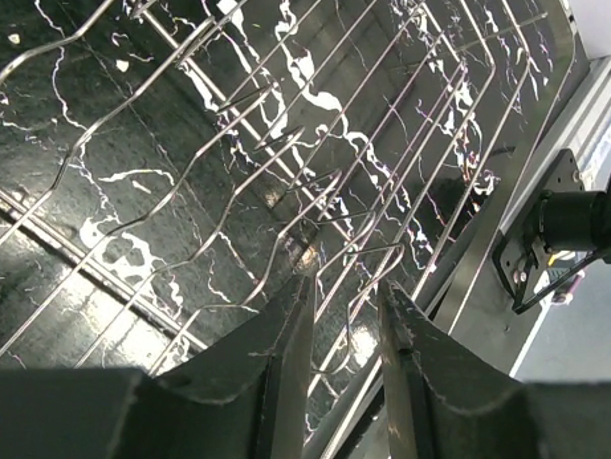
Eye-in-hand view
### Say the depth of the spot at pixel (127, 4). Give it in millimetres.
282

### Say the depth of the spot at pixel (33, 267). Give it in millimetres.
256

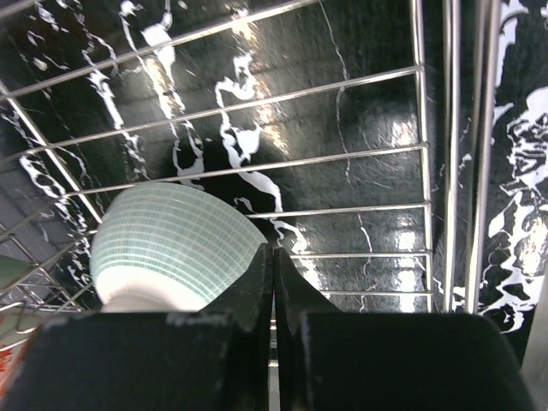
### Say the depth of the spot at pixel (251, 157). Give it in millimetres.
188

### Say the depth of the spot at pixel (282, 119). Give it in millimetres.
168

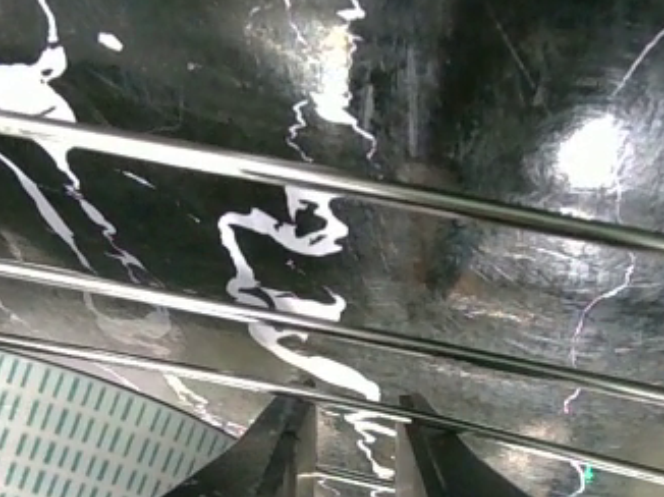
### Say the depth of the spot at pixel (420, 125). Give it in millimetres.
99

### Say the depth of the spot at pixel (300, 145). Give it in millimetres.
108

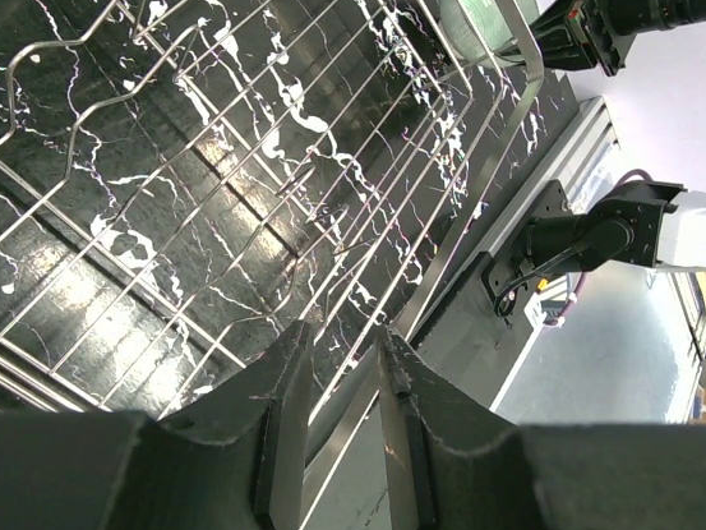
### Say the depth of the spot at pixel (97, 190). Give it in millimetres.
286

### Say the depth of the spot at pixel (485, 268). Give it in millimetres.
515

